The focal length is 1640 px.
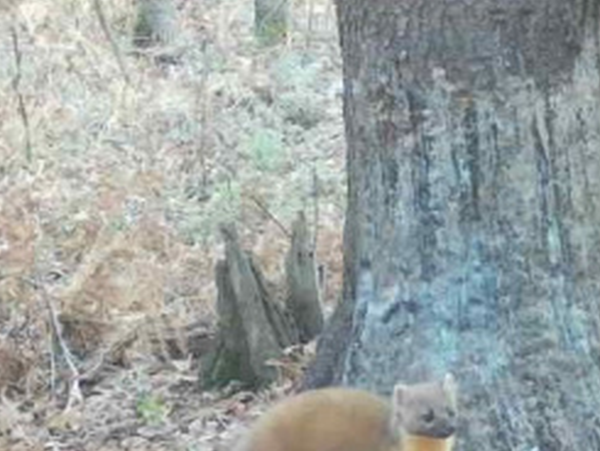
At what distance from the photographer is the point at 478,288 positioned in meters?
6.47

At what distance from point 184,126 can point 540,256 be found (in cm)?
968

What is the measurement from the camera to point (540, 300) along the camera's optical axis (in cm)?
645

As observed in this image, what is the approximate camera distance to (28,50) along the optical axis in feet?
61.6

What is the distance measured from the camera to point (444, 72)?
6.28 m

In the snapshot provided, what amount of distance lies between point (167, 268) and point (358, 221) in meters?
4.70

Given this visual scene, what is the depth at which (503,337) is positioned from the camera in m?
6.48

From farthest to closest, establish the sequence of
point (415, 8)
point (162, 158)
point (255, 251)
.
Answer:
point (162, 158), point (255, 251), point (415, 8)

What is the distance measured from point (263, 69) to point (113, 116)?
2193 millimetres

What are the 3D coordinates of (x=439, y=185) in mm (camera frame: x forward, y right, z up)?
(6389, 534, 153)

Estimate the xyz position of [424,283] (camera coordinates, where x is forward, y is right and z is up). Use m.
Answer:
(6.54, 0.49, -0.23)

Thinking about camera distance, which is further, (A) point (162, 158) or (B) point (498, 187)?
(A) point (162, 158)

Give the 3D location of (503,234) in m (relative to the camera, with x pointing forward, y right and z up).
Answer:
(6.39, 0.78, -0.04)

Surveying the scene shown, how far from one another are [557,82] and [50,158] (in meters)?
9.36

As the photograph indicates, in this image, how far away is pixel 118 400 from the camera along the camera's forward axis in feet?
30.8

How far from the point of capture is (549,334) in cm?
648

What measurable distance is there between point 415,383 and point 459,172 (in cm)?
86

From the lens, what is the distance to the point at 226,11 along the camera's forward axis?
70.1 feet

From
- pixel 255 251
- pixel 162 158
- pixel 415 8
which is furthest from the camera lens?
pixel 162 158

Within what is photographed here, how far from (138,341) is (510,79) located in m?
4.32

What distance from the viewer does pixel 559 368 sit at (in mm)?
6499
